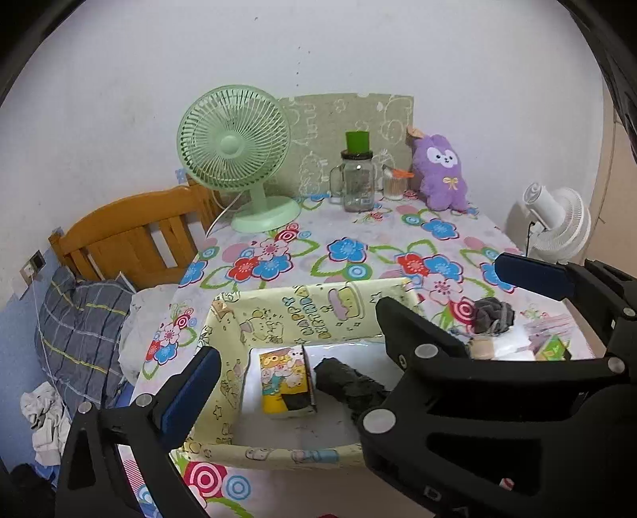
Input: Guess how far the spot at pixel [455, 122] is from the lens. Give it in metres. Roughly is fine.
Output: The spot at pixel [455, 122] sits about 0.52 m away.
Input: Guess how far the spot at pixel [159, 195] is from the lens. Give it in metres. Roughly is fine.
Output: The spot at pixel [159, 195] sits about 0.59 m away.
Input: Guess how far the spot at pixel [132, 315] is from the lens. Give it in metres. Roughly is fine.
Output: The spot at pixel [132, 315] sits about 0.58 m away.
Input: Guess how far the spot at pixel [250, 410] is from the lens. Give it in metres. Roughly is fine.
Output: The spot at pixel [250, 410] sits about 0.23 m away.
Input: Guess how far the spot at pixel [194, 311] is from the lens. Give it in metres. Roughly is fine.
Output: The spot at pixel [194, 311] sits about 0.36 m away.
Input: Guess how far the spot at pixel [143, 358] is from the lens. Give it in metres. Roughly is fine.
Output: The spot at pixel [143, 358] sits about 0.39 m away.
